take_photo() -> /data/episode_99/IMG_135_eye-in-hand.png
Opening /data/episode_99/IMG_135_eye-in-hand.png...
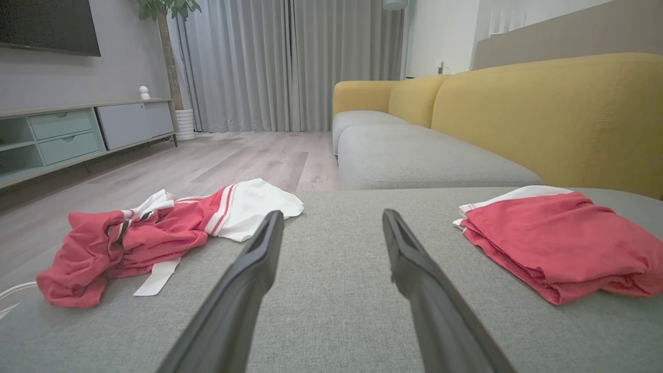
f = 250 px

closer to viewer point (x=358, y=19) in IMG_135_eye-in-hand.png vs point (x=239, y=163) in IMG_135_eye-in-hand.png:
point (x=239, y=163) in IMG_135_eye-in-hand.png
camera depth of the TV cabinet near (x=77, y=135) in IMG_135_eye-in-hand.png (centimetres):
161
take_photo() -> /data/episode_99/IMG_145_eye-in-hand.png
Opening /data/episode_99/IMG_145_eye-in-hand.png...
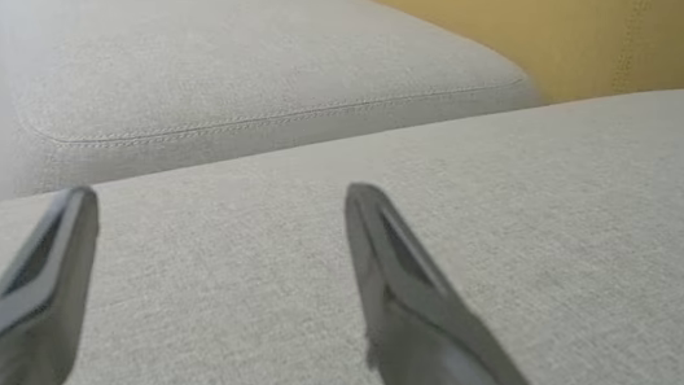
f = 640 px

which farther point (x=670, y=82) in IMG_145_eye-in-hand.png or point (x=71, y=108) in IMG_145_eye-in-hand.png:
point (x=670, y=82) in IMG_145_eye-in-hand.png
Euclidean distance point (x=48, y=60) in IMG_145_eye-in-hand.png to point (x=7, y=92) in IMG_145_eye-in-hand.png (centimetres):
5
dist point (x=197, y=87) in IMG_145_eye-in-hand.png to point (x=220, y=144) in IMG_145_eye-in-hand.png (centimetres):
6
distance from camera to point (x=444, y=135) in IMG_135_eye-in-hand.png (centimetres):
122
